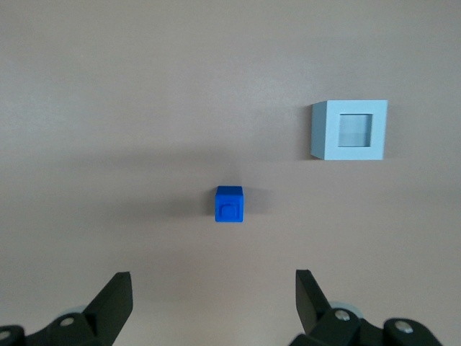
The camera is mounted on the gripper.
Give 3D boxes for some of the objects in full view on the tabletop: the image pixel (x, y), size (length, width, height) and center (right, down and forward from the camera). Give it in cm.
1. blue cube: [342, 130]; [9.7, 8.7, 7.8]; [18.6, -7.0, 45.1] cm
2. blue cube: [229, 200]; [4.9, 4.2, 7.8]; [-0.1, 4.9, 47.6] cm

